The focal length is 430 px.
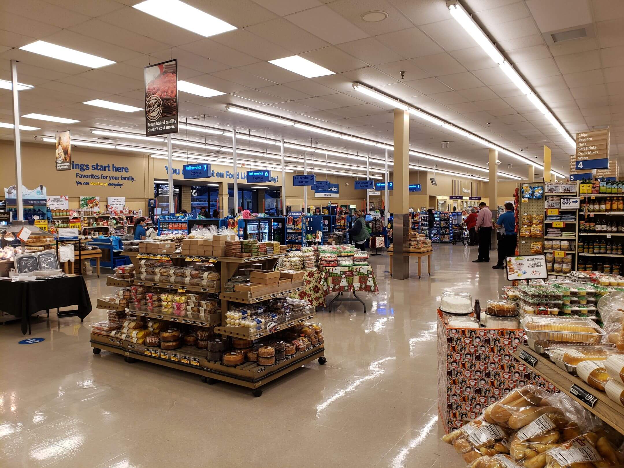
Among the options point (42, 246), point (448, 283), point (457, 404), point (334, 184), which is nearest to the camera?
point (457, 404)

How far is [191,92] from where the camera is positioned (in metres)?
8.83

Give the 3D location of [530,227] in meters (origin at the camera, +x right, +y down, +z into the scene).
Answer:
(3.97, -0.11, 7.86)

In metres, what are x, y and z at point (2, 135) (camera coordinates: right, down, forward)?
(-9.25, -2.95, 12.94)

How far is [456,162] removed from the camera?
22641 mm

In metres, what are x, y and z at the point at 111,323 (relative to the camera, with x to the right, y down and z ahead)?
(-2.46, 1.10, 5.32)

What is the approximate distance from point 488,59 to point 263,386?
6188mm

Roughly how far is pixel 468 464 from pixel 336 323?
4.63 m

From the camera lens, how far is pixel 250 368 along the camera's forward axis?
13.3 feet

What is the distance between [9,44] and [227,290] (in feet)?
16.7

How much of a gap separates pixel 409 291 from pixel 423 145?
362 inches

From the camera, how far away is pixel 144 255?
506 centimetres

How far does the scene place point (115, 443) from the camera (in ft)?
10.5

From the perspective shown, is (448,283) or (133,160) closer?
(448,283)

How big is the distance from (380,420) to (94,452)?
2.16m

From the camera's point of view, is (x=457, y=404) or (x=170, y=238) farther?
(x=170, y=238)

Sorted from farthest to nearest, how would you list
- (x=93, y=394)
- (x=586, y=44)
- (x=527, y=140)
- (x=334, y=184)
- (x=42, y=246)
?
1. (x=334, y=184)
2. (x=527, y=140)
3. (x=42, y=246)
4. (x=586, y=44)
5. (x=93, y=394)

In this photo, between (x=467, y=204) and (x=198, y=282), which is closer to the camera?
(x=198, y=282)

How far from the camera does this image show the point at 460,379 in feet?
10.2

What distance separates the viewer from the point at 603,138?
981 cm

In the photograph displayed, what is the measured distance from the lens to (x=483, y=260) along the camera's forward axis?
13.8 m

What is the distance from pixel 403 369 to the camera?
4629mm

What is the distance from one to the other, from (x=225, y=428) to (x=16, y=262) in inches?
198
